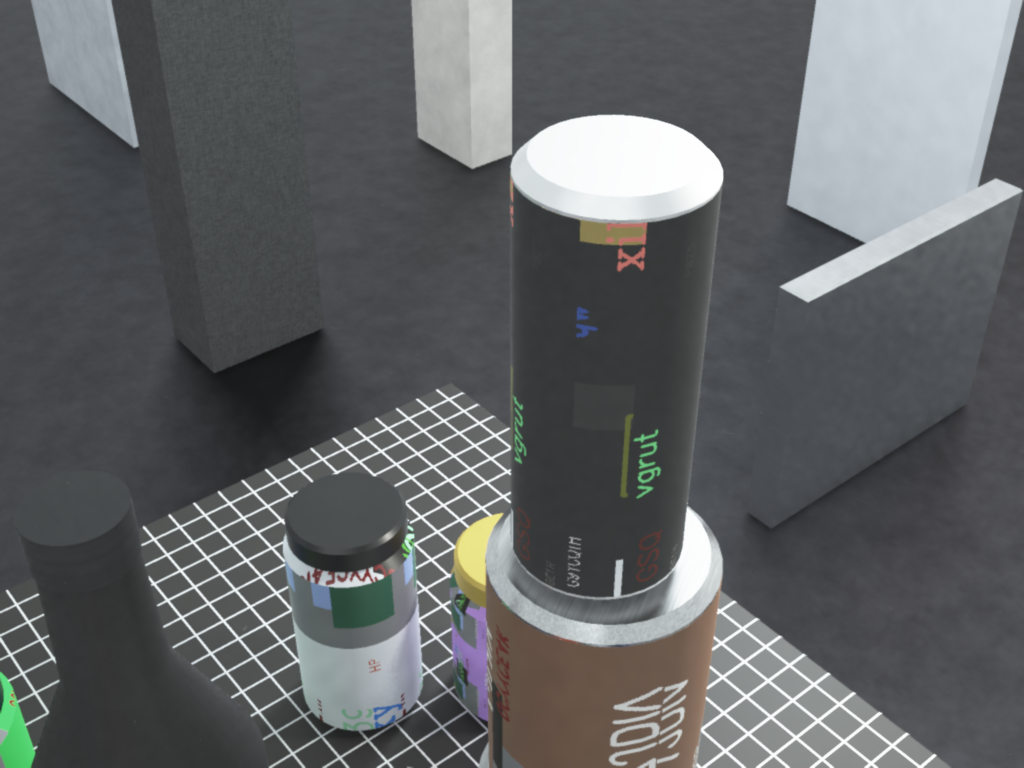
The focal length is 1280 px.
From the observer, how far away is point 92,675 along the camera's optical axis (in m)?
0.36

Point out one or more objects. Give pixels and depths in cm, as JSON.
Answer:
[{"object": "jar", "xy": [354, 599], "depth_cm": 59.1}]

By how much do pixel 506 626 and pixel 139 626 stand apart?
0.352 feet

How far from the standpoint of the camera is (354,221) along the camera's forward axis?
286.6 centimetres

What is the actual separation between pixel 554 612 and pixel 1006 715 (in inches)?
62.22

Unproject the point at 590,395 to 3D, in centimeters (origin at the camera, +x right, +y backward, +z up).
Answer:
(2.0, -33.1, -0.3)

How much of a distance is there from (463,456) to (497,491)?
41mm

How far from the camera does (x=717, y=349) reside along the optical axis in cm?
246.2

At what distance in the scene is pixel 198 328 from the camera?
2.37 meters

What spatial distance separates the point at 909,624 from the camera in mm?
1891

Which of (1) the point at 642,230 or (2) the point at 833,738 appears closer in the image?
(1) the point at 642,230

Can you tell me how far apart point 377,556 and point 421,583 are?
157mm

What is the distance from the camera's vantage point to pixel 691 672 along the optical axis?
15.55 inches

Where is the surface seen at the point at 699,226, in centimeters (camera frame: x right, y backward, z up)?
(4.5, -31.0, 3.8)

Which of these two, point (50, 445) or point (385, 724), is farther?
point (50, 445)

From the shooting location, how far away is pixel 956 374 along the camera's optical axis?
7.317 feet

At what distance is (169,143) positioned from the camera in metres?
2.13

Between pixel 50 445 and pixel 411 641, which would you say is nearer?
pixel 411 641
